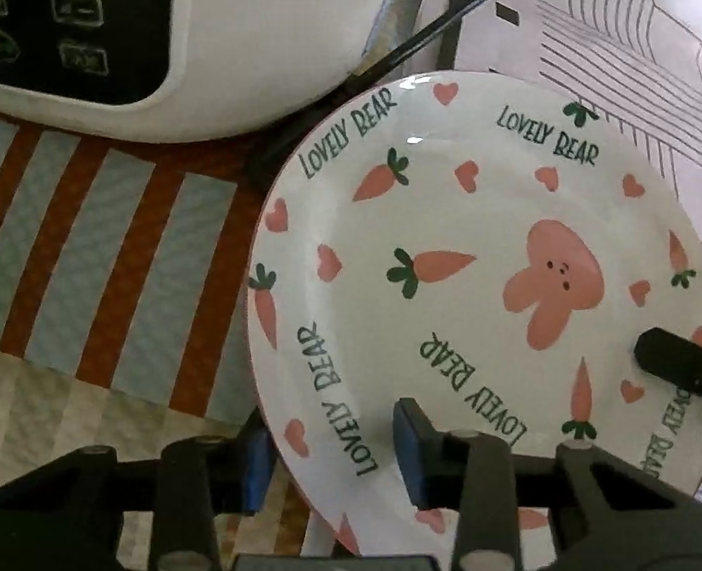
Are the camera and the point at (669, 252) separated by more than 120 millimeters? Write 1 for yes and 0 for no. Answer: 1
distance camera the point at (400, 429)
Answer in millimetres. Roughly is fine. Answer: About 131 millimeters
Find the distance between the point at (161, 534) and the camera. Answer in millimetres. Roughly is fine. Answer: About 65 millimeters
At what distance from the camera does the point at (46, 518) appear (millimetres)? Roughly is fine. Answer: About 60 millimeters
